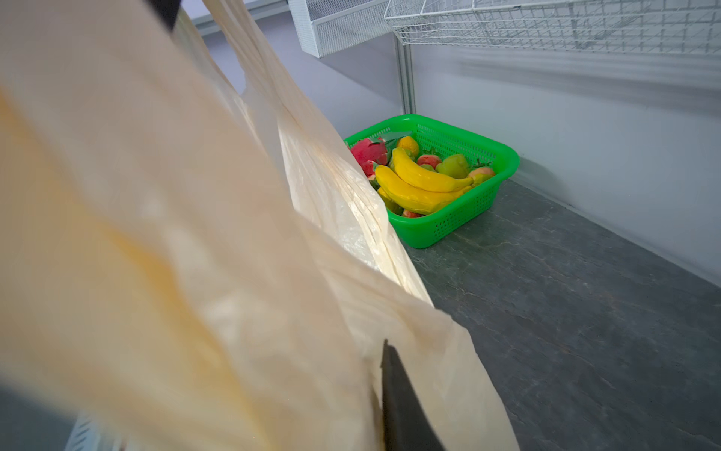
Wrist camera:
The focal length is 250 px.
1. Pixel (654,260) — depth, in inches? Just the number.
13.9
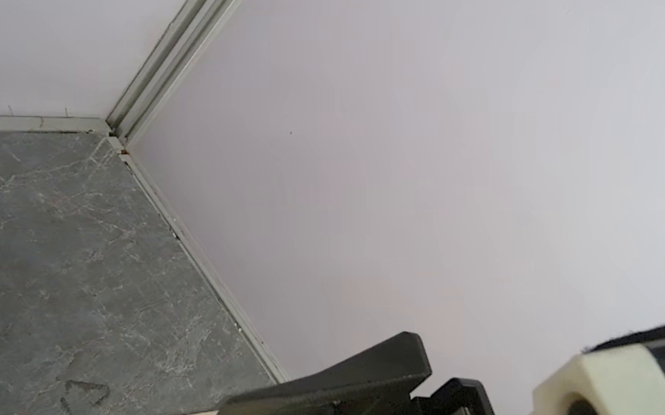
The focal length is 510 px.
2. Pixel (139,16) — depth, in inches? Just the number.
26.7
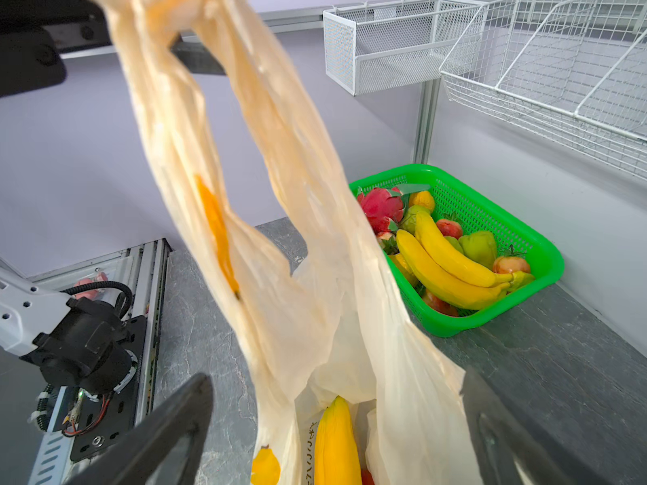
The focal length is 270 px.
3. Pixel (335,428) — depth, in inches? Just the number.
12.2
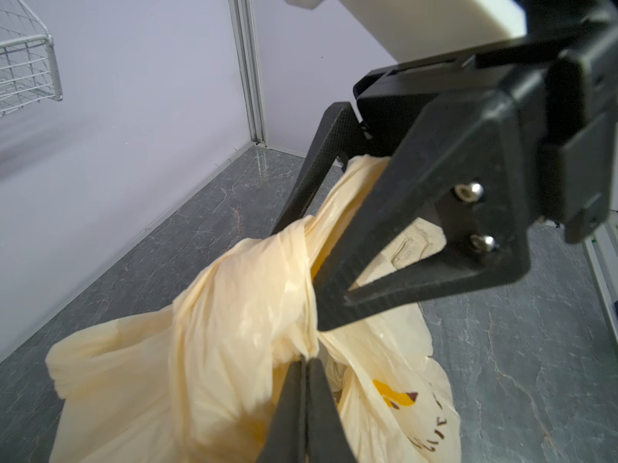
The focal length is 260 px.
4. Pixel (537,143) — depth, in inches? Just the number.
2.9
